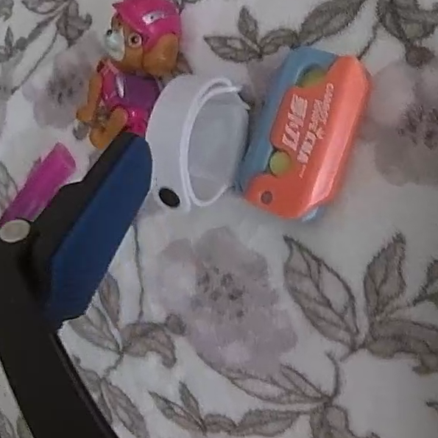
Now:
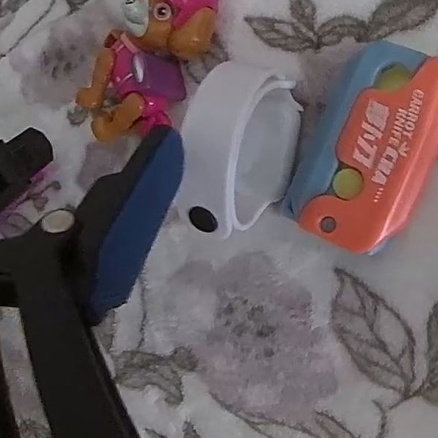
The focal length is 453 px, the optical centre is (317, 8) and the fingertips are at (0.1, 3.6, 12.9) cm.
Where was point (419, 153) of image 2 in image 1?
[335, 135]
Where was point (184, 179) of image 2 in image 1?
[153, 175]
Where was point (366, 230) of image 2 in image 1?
[296, 200]
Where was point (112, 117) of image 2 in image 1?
[105, 128]
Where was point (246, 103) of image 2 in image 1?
[192, 107]
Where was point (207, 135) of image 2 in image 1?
[164, 131]
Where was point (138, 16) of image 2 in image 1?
[116, 45]
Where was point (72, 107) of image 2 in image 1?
[76, 125]
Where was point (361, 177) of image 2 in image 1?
[289, 158]
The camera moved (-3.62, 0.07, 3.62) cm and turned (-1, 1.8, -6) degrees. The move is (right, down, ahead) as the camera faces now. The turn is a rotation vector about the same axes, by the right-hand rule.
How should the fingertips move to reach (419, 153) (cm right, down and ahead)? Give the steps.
In image 1: (335, 135)
Lens distortion: large, but it mostly cancels out here
With the camera's turn undone = (335, 135) rotated by (1, -1.8, 6) degrees = (308, 127)
Parallax in x = 308 - 419 = -111 px
Pixels from centre = 308 - 317 = -9 px
Depth = (focal length * move right - pixels from centre * move ahead) / parallax = (453 * (-3.62) - (-9) * 3.62) / (-111) = (-1639.86 - (-32.58)) / (-111) = -1607.28 / (-111) = 14.5 cm
Right of the camera: about 3.4 cm
Down from the camera: about 4.9 cm
Offset = (right, down, depth) - fingertips = (3.4, 4.9, 14.5) - (0.1, 3.6, 12.9) = (3.3, 1.3, 1.6) cm
Is that point where the fingertips would close? maybe
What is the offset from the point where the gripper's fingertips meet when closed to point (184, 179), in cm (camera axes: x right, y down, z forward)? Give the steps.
In image 1: (153, 175)
Lens distortion: too large to triangulate
Depth: about 12.6 cm
Right of the camera: about -4.0 cm
Down from the camera: about 5.2 cm
Offset = (right, down, depth) - fingertips = (-4.0, 5.2, 12.6) - (0.1, 3.6, 12.9) = (-4.1, 1.6, -0.3) cm
Is that point where the fingertips would close? maybe
